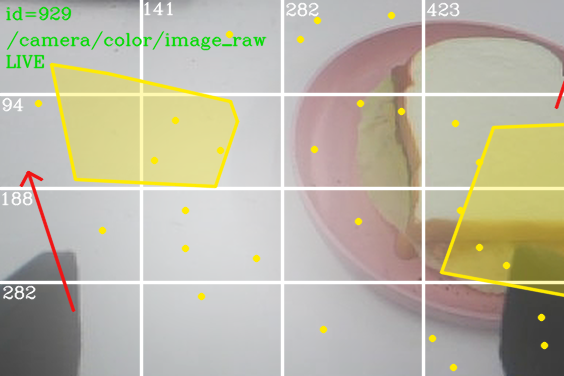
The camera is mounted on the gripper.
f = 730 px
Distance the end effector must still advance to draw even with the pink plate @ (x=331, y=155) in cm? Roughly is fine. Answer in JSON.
{"estimate_cm": 30}
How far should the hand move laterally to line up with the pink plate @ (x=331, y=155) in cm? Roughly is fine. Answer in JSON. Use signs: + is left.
{"left_cm": -3}
